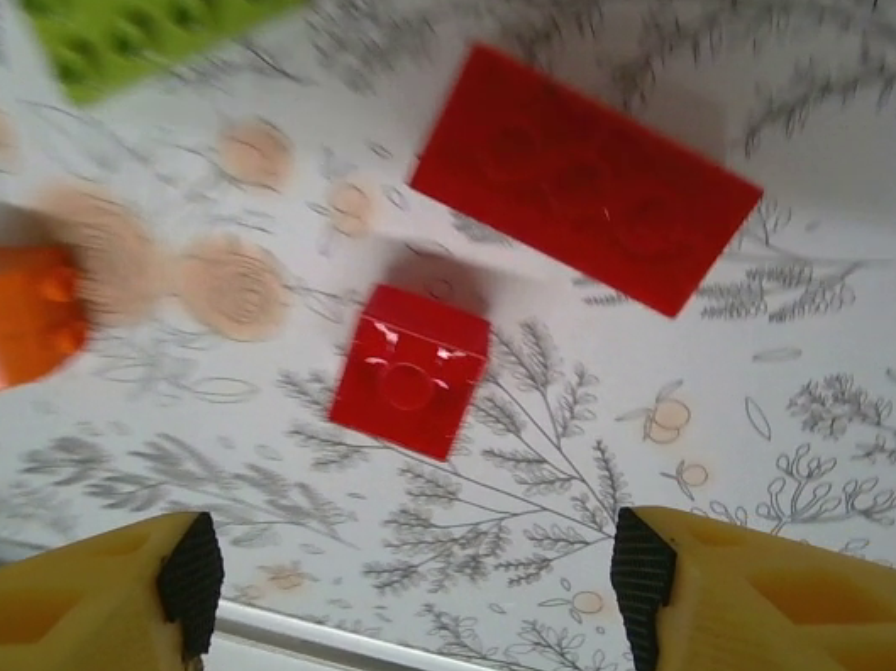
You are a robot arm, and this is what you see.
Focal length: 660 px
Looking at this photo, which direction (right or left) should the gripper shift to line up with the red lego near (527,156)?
Right
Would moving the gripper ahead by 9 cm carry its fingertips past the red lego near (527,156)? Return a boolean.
True
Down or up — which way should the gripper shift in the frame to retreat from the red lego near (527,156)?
Down
